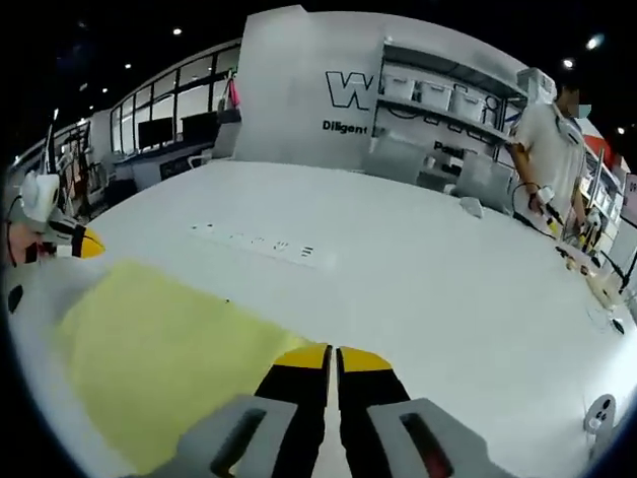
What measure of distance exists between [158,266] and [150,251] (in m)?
0.06

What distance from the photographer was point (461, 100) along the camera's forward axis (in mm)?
1262

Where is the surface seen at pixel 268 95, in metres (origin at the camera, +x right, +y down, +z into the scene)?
(-0.625, -1.734, 2.125)

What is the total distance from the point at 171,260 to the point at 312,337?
0.809ft

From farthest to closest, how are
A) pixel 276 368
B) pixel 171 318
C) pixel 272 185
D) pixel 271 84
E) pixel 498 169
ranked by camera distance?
pixel 271 84, pixel 498 169, pixel 272 185, pixel 171 318, pixel 276 368

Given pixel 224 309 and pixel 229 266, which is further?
pixel 229 266

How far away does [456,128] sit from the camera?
182.9 cm

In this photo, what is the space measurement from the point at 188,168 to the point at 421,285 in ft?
7.96

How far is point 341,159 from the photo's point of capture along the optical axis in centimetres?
239.1

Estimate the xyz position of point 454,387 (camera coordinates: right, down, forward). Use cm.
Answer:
(13.1, 14.3, 13.9)

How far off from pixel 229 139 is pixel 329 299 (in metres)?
2.09

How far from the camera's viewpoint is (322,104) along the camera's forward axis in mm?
2121

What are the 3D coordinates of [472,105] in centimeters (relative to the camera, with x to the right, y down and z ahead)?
(131.1, -119.9, 123.1)

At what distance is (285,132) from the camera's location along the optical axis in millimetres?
2351

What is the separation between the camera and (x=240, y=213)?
0.42 meters

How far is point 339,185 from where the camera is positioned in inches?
25.49

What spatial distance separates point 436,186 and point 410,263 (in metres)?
1.62

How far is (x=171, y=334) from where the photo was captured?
0.548ft

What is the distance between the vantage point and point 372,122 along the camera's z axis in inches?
61.98

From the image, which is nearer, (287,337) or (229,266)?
(287,337)

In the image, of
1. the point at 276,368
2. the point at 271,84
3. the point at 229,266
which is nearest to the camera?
the point at 276,368

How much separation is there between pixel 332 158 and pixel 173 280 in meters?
2.42

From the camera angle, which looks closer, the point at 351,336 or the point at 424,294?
the point at 351,336
